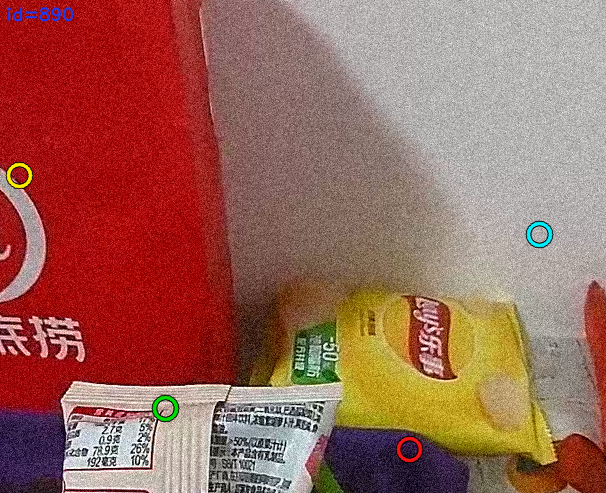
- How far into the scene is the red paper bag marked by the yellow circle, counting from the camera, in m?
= 0.202
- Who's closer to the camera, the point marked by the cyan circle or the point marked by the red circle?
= point marked by the red circle
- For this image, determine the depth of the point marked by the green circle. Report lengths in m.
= 0.109
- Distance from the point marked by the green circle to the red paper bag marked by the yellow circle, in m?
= 0.141
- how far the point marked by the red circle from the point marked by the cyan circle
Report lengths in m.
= 0.184
